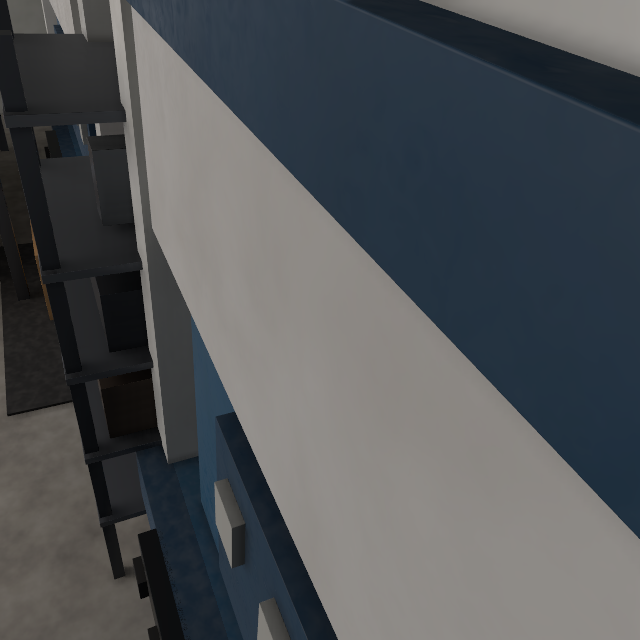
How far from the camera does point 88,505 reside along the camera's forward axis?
2956 millimetres

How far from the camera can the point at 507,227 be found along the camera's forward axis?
9.60 inches

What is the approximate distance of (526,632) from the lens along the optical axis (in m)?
0.334

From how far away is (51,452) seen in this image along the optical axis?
3.198m

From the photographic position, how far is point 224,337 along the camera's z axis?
89.2cm

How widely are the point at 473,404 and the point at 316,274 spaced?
0.220 meters

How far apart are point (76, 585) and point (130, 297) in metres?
1.547

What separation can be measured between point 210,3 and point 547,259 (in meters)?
0.470

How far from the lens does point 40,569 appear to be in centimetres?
267.0

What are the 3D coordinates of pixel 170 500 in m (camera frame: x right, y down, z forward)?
(-0.529, 0.639, 2.046)

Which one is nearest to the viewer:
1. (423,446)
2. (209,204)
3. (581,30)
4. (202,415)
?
(581,30)

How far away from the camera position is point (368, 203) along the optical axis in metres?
0.347

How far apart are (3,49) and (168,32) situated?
82.8cm

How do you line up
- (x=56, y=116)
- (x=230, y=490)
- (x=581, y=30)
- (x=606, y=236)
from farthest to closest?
(x=56, y=116) → (x=230, y=490) → (x=581, y=30) → (x=606, y=236)

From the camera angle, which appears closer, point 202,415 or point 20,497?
point 202,415

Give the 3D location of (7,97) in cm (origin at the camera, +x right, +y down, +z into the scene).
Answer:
(-74.1, -52.8, 137.1)

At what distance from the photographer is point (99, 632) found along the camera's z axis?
8.120ft

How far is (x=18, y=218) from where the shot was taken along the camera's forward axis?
5.203 meters

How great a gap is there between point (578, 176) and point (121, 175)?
1.766 m

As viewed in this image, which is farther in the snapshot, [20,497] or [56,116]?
[20,497]

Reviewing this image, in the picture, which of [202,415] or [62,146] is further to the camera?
[62,146]

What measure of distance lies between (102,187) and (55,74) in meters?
0.333

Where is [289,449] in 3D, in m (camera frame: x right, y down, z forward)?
(-0.036, 0.155, 0.691)
